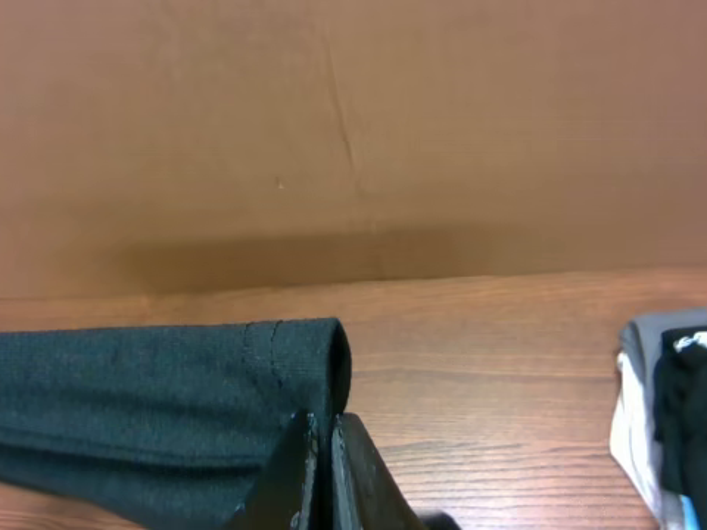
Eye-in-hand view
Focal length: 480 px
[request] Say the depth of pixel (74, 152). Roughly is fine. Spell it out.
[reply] fifty-seven centimetres
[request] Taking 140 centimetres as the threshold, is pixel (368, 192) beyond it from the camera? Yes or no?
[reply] no
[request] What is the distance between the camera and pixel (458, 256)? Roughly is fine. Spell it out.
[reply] seventy-two centimetres
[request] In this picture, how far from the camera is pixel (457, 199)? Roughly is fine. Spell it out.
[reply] sixty-two centimetres
